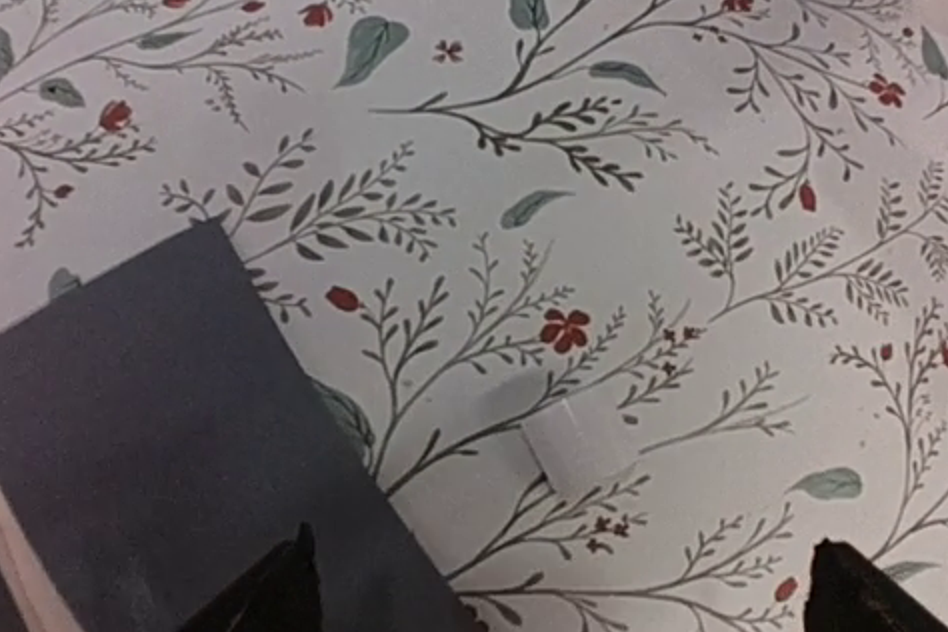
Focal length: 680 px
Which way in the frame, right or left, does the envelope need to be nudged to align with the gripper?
right
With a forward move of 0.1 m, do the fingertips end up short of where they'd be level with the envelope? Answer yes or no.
no
